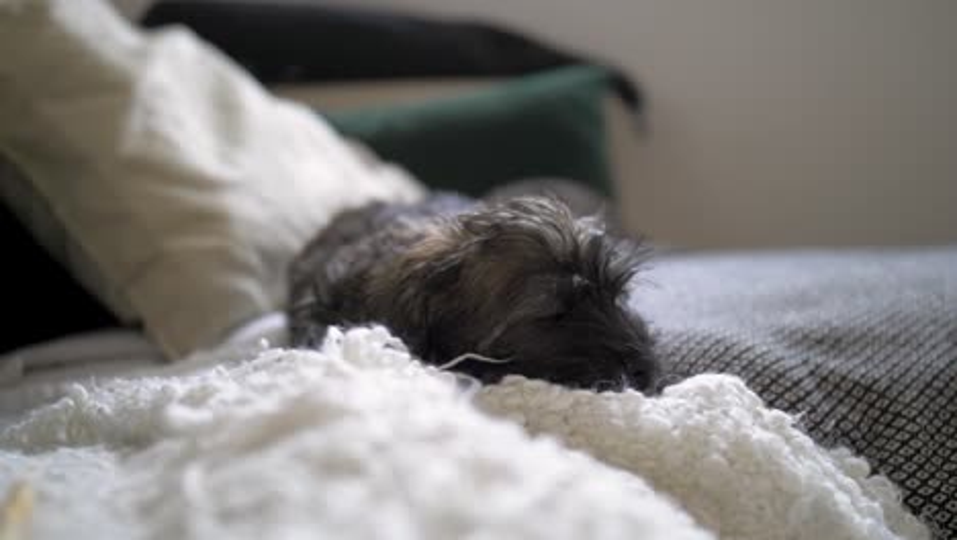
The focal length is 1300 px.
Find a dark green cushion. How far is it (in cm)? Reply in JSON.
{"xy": [495, 131], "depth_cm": 166.1}
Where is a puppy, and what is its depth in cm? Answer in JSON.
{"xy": [481, 289], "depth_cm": 109.2}
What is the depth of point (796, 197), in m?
1.97
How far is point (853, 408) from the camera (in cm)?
103.2
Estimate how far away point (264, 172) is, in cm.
137.7
